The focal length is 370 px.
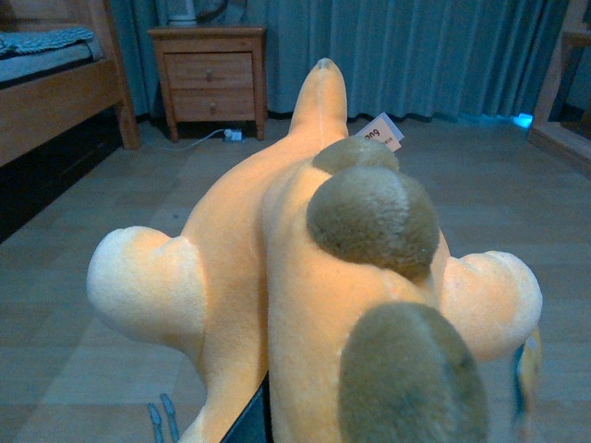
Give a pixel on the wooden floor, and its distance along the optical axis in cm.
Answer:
[75,369], 71.1 cm

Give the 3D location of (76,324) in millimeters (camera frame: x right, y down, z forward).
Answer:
(-485, 219, 806)

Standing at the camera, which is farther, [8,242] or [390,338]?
[8,242]

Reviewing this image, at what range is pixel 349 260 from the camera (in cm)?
6.6

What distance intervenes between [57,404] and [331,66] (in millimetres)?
753

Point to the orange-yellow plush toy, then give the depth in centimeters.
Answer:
[249, 240], 11.6 centimeters

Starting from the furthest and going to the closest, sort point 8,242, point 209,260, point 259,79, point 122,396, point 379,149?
1. point 259,79
2. point 8,242
3. point 122,396
4. point 209,260
5. point 379,149

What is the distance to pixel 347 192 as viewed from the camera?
6.5 cm

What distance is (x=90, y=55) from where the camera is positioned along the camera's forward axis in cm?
141.5

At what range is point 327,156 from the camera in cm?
8.8

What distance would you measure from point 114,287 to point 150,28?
183.8 cm

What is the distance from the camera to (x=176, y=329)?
12.7 centimetres

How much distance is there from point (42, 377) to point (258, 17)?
1661mm

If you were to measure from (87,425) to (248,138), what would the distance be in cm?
135.7

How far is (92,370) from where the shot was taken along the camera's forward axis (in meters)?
0.710

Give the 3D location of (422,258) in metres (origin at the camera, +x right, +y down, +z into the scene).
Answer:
(0.023, 0.006, 0.066)

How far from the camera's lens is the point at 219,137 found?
5.779 ft

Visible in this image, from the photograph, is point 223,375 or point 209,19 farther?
point 209,19

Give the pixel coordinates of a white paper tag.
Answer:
[380, 132]

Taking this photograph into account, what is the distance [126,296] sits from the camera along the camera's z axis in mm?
127
